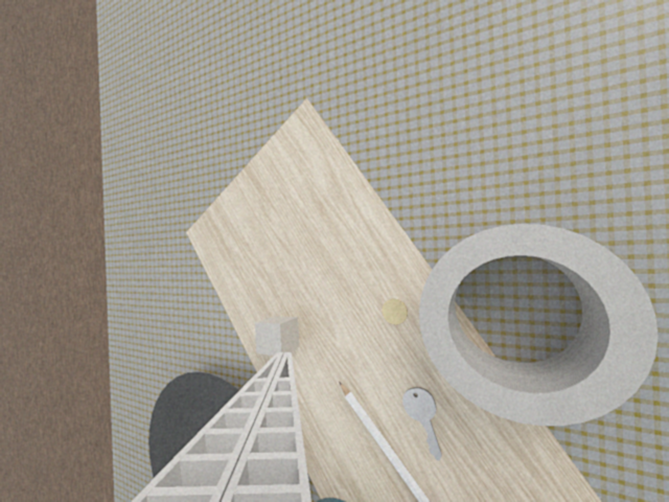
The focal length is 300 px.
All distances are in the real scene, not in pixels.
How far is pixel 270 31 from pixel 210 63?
84 millimetres

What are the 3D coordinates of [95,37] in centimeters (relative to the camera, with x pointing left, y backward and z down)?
(152.4, -192.5, -136.4)

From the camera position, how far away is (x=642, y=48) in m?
0.18

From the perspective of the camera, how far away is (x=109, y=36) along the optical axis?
42.5cm

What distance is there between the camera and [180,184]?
0.36m

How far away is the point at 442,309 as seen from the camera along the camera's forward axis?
185mm

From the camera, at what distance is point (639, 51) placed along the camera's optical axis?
17.9 cm

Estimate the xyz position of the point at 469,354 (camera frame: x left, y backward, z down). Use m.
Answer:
(-0.088, -0.196, 0.067)

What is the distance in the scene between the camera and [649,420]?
0.589 ft

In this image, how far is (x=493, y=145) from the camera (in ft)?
0.70

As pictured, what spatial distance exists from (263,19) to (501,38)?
8.87 inches

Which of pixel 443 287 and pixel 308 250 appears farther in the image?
pixel 308 250

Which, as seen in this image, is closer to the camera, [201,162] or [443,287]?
[443,287]

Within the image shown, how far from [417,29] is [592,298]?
22.5 centimetres

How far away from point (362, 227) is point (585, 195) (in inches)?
6.00

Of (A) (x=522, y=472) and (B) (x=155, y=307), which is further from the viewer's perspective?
(B) (x=155, y=307)

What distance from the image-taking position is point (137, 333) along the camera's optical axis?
15.97 inches

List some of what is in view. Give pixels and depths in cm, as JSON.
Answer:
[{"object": "coin", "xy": [394, 311], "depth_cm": 24.5}, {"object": "key", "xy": [423, 413], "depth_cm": 23.4}, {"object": "pencil", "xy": [385, 446], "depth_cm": 24.6}, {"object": "cube", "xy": [277, 335], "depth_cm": 26.5}]
